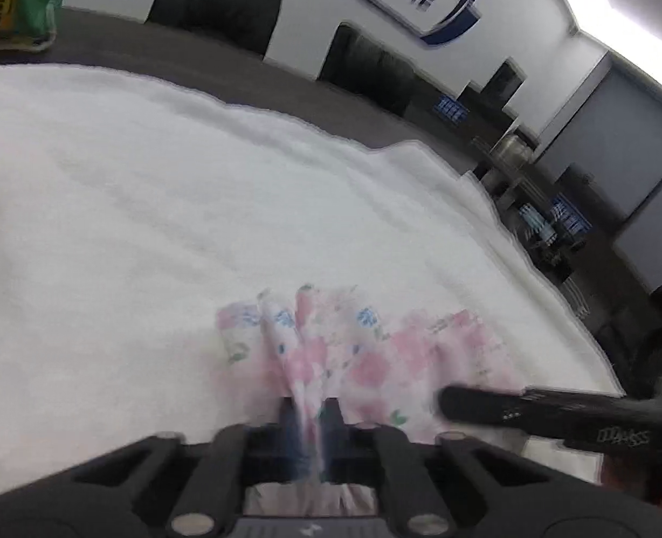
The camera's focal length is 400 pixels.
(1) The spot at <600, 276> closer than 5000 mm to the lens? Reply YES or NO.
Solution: YES
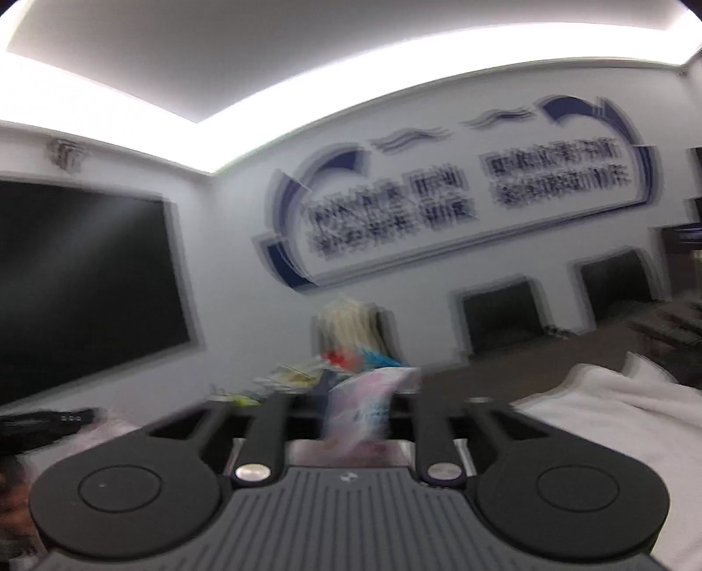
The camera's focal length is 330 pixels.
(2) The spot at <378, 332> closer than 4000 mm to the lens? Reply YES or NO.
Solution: YES
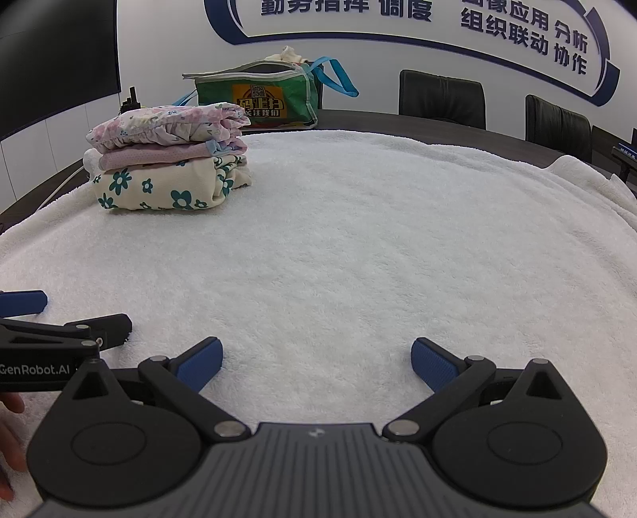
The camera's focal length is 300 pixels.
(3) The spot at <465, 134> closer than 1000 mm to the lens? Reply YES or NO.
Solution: YES
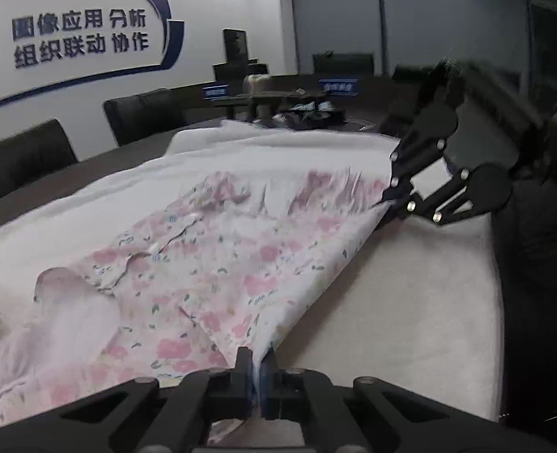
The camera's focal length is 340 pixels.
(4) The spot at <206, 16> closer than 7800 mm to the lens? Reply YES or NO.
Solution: YES
